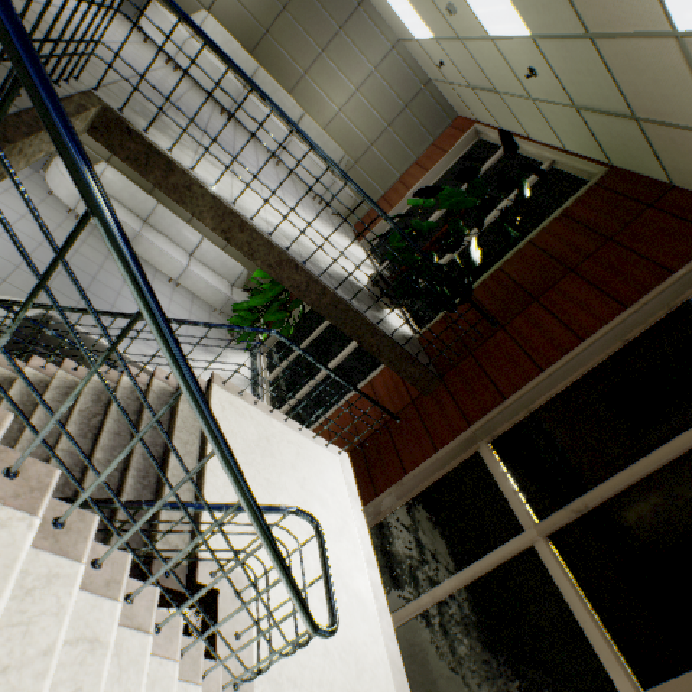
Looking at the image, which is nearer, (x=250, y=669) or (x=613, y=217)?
(x=250, y=669)

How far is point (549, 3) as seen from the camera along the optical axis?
4.52m

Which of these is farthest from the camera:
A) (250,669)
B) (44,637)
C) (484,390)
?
(484,390)

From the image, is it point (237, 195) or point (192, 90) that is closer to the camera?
point (237, 195)

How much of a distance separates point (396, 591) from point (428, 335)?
3459 millimetres

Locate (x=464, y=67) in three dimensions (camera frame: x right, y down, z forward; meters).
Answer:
(1.85, -4.45, 7.67)

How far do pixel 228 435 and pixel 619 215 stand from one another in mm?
5155

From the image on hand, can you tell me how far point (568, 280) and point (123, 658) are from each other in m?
5.63

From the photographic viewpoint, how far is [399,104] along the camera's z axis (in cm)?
999

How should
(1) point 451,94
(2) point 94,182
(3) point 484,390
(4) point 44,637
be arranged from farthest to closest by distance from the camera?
(1) point 451,94, (3) point 484,390, (4) point 44,637, (2) point 94,182

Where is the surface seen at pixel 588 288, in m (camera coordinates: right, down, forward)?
(2.68, -0.64, 5.47)

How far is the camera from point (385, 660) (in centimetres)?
435

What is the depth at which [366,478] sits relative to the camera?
20.5 feet

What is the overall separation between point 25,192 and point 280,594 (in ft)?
12.4

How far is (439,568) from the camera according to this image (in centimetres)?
501

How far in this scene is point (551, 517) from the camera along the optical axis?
4.47 m

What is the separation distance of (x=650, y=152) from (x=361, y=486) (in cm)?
503

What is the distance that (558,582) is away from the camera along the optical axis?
4168 millimetres

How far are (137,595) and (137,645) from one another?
0.23 meters

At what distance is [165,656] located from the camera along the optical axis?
2304 millimetres

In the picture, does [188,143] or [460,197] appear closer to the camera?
[188,143]

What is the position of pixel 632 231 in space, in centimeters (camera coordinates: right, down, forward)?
(314, -126, 549)

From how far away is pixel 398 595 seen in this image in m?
5.17
